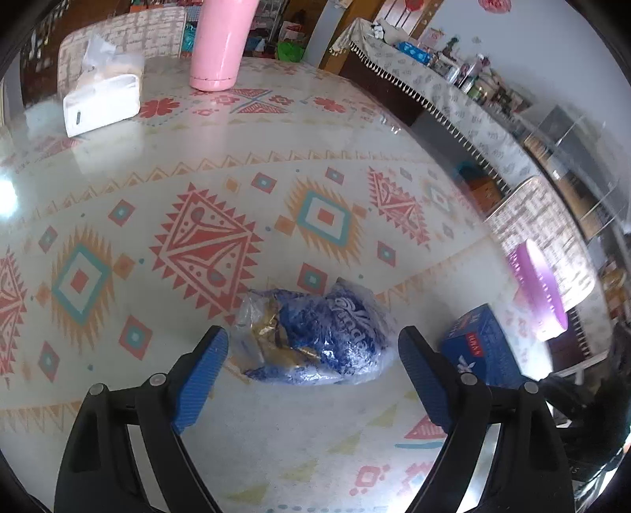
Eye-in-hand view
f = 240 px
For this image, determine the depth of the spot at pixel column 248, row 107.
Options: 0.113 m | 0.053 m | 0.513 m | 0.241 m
0.241 m
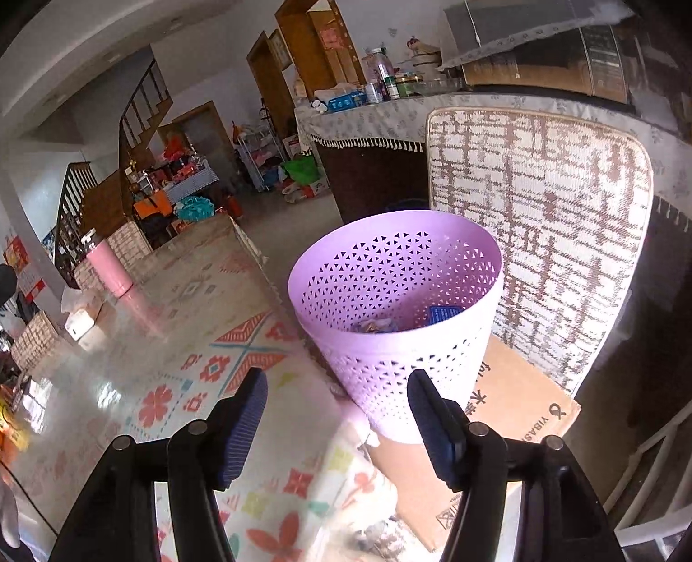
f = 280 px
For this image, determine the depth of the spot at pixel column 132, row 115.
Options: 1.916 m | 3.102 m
3.102 m
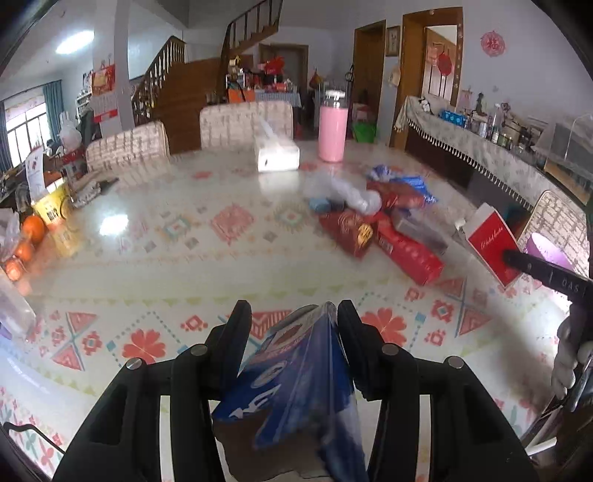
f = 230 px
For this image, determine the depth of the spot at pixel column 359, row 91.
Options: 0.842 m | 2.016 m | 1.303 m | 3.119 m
3.119 m
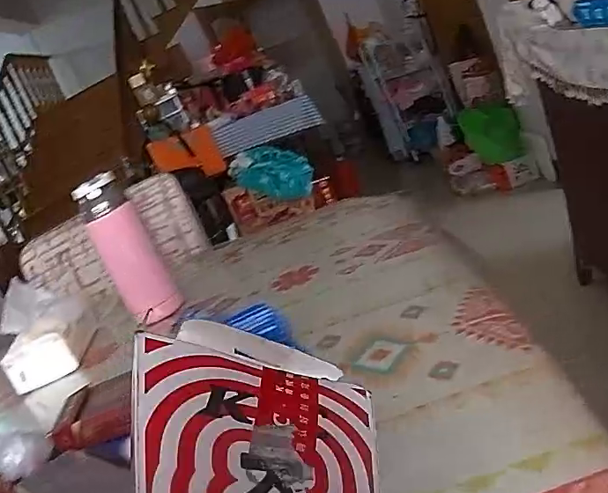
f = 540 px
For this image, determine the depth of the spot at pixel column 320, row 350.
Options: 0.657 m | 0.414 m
0.414 m
